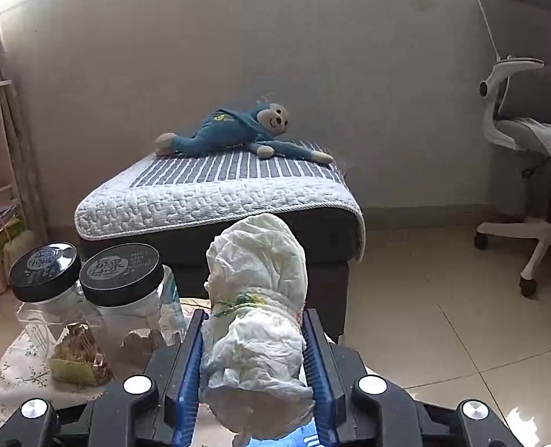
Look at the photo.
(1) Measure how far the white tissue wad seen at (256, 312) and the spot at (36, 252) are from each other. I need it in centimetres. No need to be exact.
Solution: Measured point to point, the white tissue wad seen at (256, 312) and the spot at (36, 252) are 37 cm apart.
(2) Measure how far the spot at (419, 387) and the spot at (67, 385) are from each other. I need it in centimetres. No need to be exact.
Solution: Measured point to point, the spot at (419, 387) and the spot at (67, 385) are 65 cm apart.
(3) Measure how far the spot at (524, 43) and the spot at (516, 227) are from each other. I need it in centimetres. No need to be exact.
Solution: Measured point to point, the spot at (524, 43) and the spot at (516, 227) are 68 cm apart.
